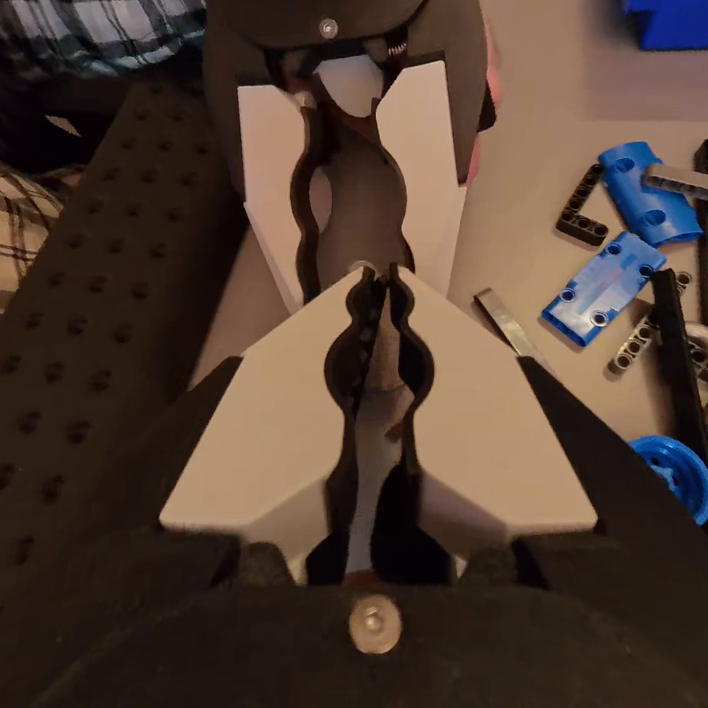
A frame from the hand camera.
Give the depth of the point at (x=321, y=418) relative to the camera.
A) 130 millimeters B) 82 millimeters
B)
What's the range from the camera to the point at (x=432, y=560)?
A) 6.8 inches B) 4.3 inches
A)
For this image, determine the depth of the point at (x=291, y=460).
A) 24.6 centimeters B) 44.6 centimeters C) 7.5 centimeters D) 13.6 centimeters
C)
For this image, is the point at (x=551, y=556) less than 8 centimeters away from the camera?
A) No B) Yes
B)
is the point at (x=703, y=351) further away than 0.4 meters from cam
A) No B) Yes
A)
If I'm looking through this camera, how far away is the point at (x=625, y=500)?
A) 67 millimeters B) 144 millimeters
A)
